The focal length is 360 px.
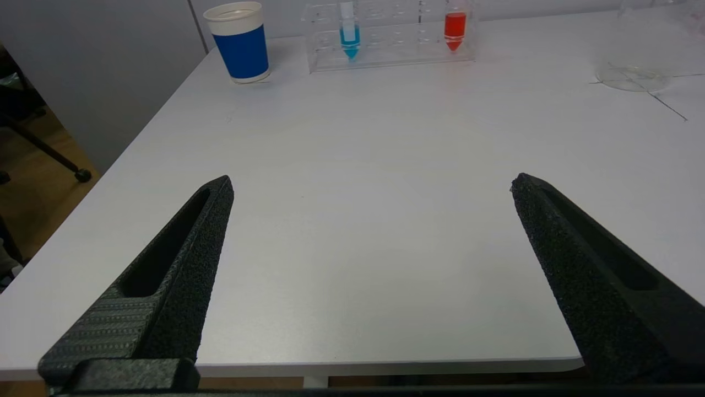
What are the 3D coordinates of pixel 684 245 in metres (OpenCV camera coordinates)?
(0.231, 0.034, 0.242)

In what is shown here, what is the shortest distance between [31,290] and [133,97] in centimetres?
69.6

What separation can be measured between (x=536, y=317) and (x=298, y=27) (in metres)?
0.618

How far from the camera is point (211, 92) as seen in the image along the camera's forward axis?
0.496 metres

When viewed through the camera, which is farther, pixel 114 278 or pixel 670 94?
pixel 670 94

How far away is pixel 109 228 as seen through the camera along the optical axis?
12.30 inches

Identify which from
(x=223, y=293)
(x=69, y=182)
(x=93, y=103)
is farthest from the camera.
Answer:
(x=69, y=182)

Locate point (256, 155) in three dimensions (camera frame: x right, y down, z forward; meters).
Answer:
(-0.098, -0.042, 0.375)

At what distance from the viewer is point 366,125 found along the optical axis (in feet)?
1.300

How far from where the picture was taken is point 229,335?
9.00 inches

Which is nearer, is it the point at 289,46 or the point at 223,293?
the point at 223,293

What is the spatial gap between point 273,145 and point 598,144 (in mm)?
322

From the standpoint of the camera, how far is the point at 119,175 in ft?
1.218

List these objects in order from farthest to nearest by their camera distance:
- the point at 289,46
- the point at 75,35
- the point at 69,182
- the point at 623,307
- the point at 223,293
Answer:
the point at 69,182, the point at 75,35, the point at 289,46, the point at 223,293, the point at 623,307

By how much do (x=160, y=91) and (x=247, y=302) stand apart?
75.5cm

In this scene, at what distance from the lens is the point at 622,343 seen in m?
0.069

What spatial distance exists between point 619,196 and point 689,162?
0.084 metres

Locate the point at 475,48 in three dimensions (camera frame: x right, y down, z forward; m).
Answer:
(0.188, -0.219, 0.524)

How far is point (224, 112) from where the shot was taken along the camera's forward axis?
0.452 metres

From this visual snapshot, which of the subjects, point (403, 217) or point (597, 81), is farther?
point (597, 81)

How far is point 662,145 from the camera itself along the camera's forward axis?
12.65 inches

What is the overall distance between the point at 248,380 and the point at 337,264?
0.094 metres

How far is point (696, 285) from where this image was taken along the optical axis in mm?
221
